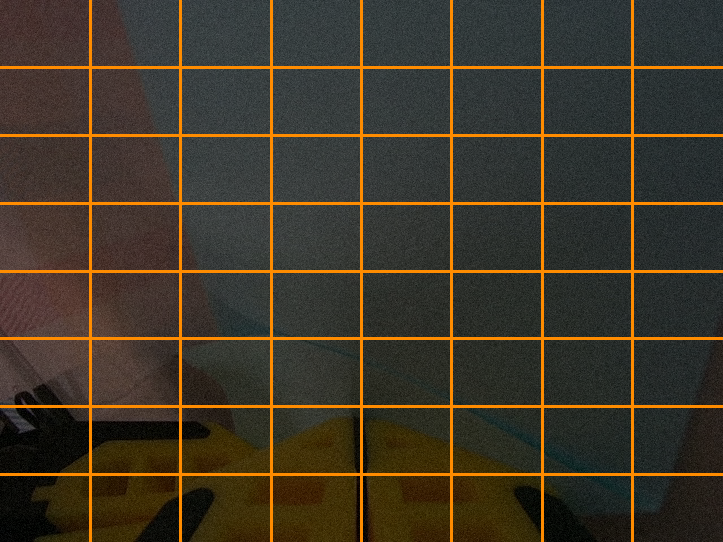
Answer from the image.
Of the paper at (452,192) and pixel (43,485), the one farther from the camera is pixel (43,485).
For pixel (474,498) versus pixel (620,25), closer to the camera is pixel (620,25).
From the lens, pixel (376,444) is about 76 mm away.
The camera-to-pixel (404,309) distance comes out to 71 mm.
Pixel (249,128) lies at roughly 79 mm from the camera.
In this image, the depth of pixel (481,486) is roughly 63 mm.
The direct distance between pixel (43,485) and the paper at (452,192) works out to 110 mm.
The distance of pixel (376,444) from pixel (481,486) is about 19 mm.
